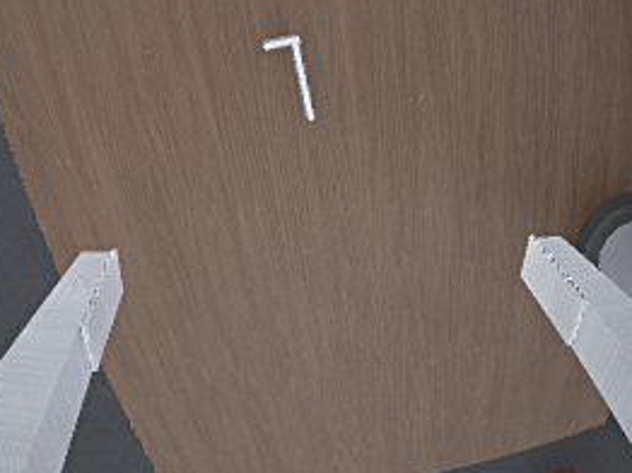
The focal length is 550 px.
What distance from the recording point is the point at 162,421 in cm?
51.9

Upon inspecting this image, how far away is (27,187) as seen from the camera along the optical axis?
373 millimetres

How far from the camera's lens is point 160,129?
0.36 meters

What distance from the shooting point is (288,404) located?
0.52 m

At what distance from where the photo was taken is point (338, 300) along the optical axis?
45.2cm

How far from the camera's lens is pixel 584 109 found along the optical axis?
0.39m

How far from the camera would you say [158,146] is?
14.41 inches

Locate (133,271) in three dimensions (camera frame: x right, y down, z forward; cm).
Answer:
(-14.2, 3.0, 42.0)

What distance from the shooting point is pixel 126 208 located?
390 millimetres

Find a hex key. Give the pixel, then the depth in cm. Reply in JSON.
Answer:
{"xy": [297, 66], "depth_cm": 34.1}

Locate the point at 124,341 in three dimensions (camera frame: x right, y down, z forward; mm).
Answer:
(-163, 96, 459)
